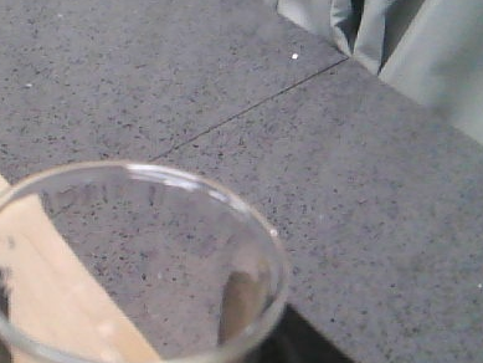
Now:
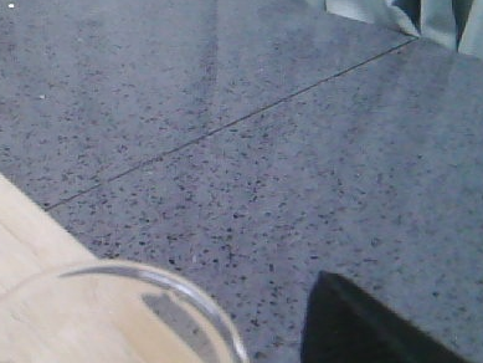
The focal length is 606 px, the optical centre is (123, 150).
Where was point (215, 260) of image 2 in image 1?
[174, 278]
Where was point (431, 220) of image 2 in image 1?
[336, 254]
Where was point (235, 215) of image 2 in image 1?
[188, 236]
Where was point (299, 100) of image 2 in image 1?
[249, 117]
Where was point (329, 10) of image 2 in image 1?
[280, 11]
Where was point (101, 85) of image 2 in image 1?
[82, 77]
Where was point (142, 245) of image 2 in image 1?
[122, 260]
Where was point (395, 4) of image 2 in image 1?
[337, 25]
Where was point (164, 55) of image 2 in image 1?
[137, 47]
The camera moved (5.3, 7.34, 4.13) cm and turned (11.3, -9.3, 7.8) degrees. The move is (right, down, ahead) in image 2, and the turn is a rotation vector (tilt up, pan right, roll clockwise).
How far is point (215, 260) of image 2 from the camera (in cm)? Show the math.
In image 1: (174, 278)
Lens distortion: small
Without the rotation = (174, 278) rotated by (-11.3, 9.3, -7.8) degrees = (310, 400)
Disparity in y = 400 - 260 = 140 px
Pixels from centre = 400 - 150 = 250 px
Depth = (focal length × move down - pixels from centre × move ahead) / disparity = (606 × 7.34 - 250 × 4.13) / 140 = (4448.04 - 1032.5) / 140 = 3415.54 / 140 = 24.4 cm
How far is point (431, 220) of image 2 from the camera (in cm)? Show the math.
In image 1: (336, 254)
Lens distortion: small
Without the rotation = (336, 254) rotated by (-11.3, 9.3, -7.8) degrees = (493, 355)
Disparity in y = 355 - 220 = 135 px
Pixels from centre = 355 - 150 = 205 px
Depth = (focal length × move down - pixels from centre × move ahead) / disparity = (606 × 7.34 - 205 × 4.13) / 135 = (4448.04 - 846.65) / 135 = 3601.39 / 135 = 26.7 cm
